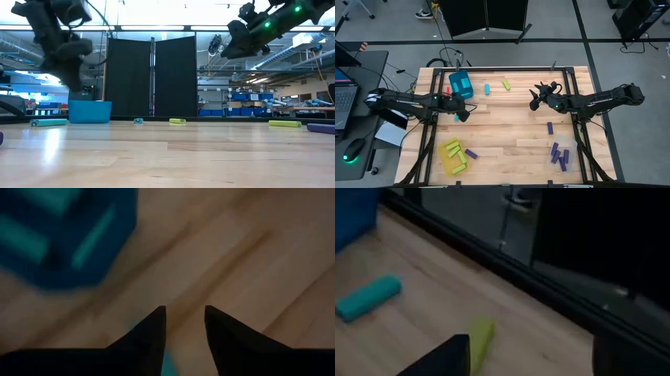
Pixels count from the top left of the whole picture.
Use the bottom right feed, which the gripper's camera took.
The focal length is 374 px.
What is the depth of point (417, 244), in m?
0.519
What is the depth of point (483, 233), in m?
2.196
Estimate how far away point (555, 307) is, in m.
0.435
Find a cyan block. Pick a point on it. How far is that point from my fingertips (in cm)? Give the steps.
Where the fingertips would meet: at (535, 348), depth ≈ 10.9 cm
Cyan block: at (367, 297), depth ≈ 40.2 cm
Forward = object depth - fingertip depth = 40.2 - 10.9 = 29.3 cm
Right of the fingertips ≈ -15.2 cm
Down from the fingertips ≈ -0.5 cm
Straight-line distance = sqrt(forward^2 + right^2 + down^2) = sqrt(29.3^2 + (-15.2)^2 + (-0.5)^2) = 33.0 cm
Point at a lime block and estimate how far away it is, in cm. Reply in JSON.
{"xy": [480, 343], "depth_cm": 36.4}
